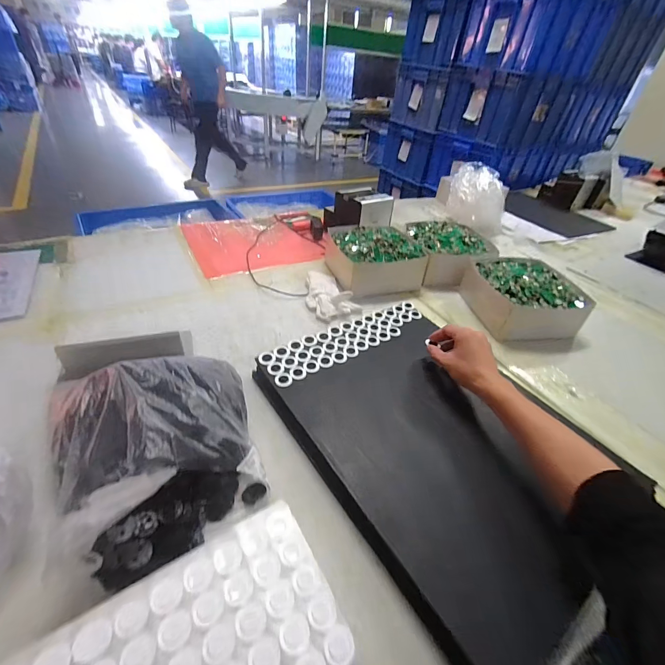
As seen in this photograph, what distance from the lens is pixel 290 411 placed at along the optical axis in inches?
19.58

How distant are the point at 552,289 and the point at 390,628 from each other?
0.690 m

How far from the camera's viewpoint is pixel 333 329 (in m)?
0.644

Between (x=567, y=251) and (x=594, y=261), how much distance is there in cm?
8.4

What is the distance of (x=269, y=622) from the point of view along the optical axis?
30.4 centimetres

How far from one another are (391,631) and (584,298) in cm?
73.4

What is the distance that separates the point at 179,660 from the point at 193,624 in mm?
23

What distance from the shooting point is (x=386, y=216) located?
100.7 centimetres

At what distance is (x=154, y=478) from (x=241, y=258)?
66.2cm

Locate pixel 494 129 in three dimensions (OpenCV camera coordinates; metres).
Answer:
(0.758, -0.951, 1.582)

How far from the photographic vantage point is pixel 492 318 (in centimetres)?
73.8

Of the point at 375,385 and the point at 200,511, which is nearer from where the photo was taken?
the point at 200,511

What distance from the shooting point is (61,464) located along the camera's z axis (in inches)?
14.88

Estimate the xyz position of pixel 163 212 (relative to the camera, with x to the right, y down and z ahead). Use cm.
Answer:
(-68.9, -48.9, 137.7)

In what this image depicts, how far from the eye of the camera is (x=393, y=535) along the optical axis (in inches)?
14.93

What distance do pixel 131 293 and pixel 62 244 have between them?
294mm

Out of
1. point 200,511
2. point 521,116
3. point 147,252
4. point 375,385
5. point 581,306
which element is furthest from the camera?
point 521,116

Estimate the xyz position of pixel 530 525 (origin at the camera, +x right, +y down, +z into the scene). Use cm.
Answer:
(23.6, 22.9, 40.2)

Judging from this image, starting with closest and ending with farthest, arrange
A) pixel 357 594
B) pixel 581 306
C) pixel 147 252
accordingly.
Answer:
pixel 357 594
pixel 581 306
pixel 147 252

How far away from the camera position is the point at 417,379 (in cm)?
56.8

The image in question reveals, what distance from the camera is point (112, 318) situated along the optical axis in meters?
0.684

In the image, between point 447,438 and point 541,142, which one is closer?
point 447,438
